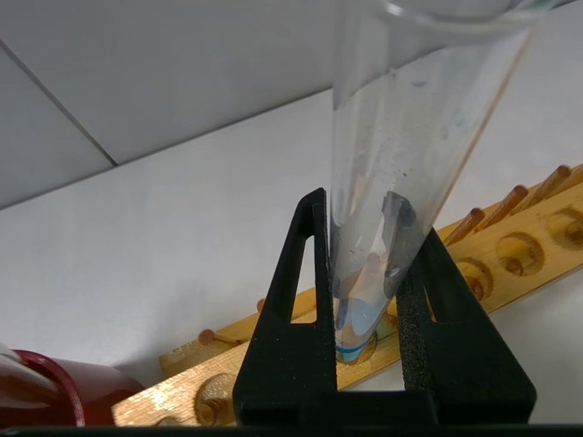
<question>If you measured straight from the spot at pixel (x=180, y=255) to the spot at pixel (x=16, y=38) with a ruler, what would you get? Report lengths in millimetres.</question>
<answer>Around 154 millimeters.</answer>
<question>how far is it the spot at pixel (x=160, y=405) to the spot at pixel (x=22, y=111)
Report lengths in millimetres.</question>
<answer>I get 204 millimeters.</answer>
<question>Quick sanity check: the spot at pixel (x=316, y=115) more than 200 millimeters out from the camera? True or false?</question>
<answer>True.</answer>
